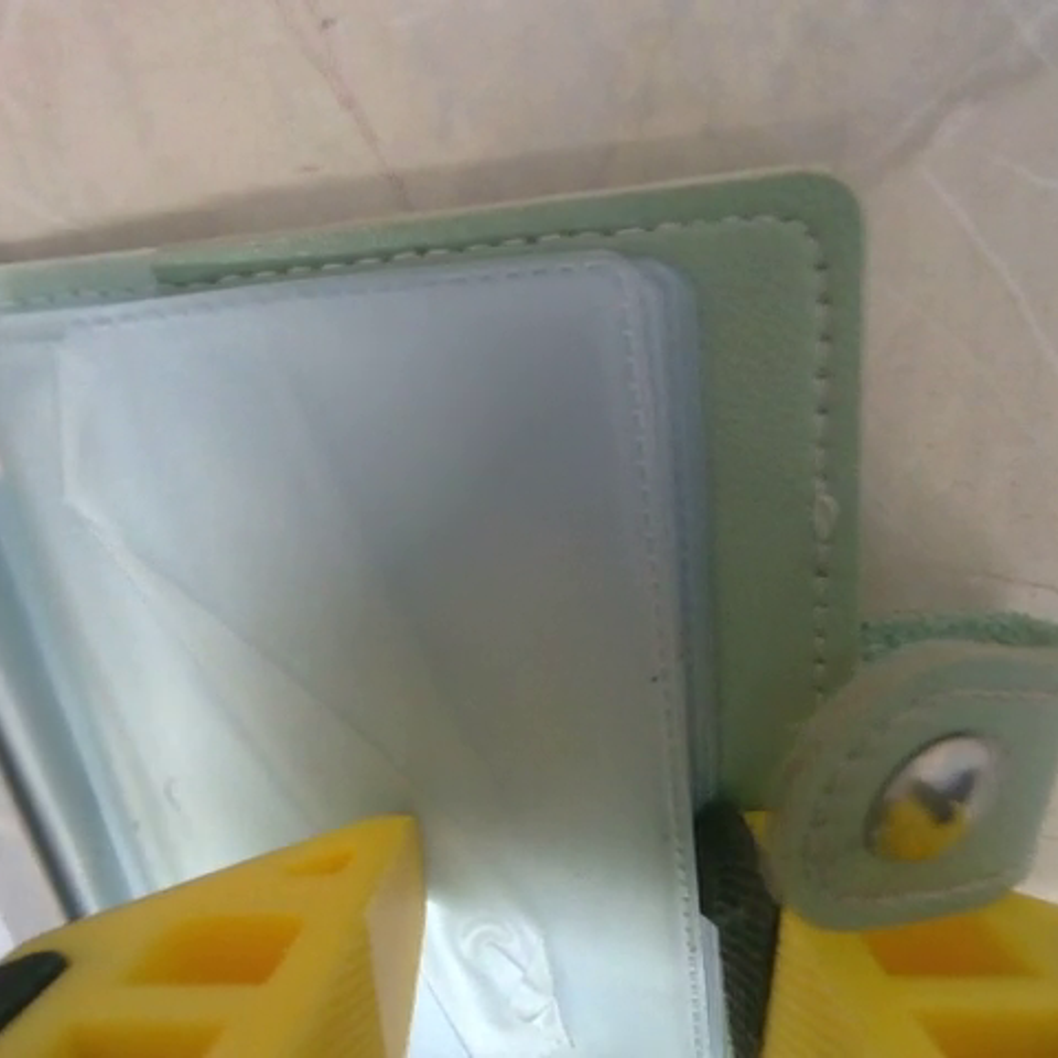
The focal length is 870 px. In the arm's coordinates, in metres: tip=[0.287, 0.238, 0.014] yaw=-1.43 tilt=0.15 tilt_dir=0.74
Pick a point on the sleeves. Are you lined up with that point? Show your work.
Sleeves: at (371, 552)
Going straight down, the gripper lands at: (572, 858)
Offset right in the image ~ -0.018 m
Offset up in the image ~ 0.036 m
Image right, in the arm's axes = (cos(yaw), sin(yaw)) = (cos(-1.43), sin(-1.43)) = (0.140, -0.990)
Image up, in the arm's axes = (-sin(yaw), cos(yaw)) = (0.990, 0.140)
Move = offset right * image right + offset up * image up = -0.018 * (0.140, -0.990) + 0.036 * (0.990, 0.140) = (0.033, 0.023) m
New position = tip + move = (0.287, 0.238) + (0.033, 0.023) = (0.320, 0.261) m
Distance to move = sqrt(0.033**2 + 0.023**2) = 0.040 m
Lined up (within 0.02 m)? 0.040 >= 0.02, so no
